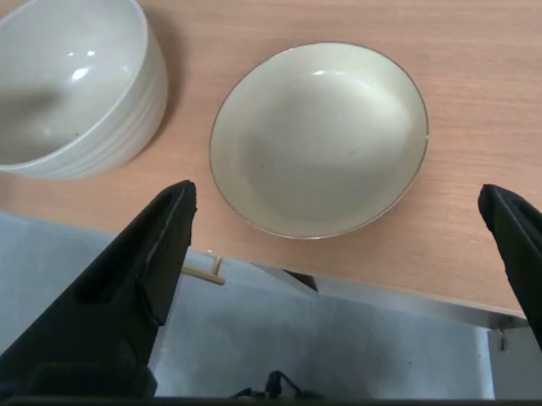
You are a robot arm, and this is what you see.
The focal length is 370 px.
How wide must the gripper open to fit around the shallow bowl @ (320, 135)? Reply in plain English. The span of the shallow bowl @ (320, 135) from edge to edge is 14.3 cm.
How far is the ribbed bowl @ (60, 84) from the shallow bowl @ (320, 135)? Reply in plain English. Going straight from the ribbed bowl @ (60, 84) to the shallow bowl @ (320, 135) covers 21.3 cm.
